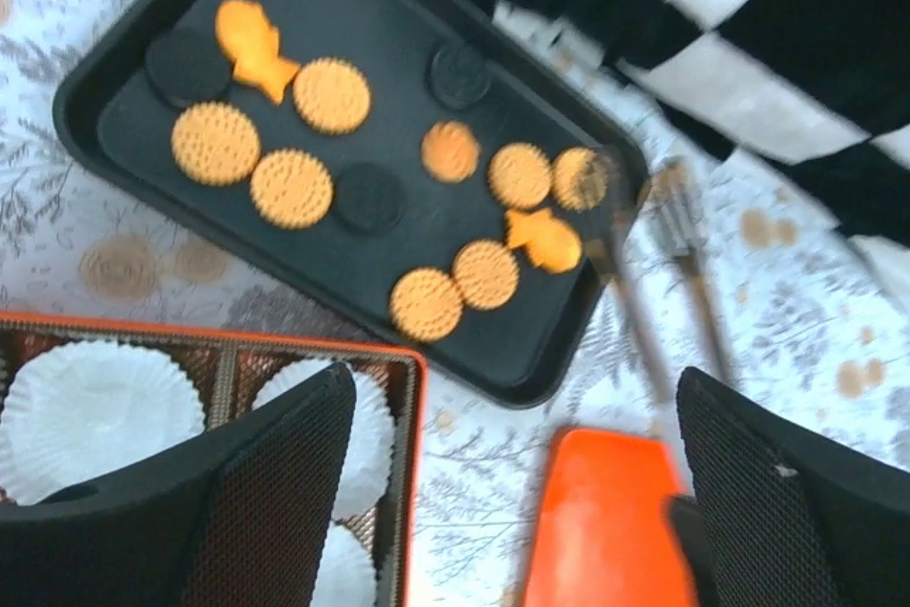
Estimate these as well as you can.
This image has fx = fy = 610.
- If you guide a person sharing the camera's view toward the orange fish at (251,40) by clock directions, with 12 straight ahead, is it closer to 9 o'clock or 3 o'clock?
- 9 o'clock
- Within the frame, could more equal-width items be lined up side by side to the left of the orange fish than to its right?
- no
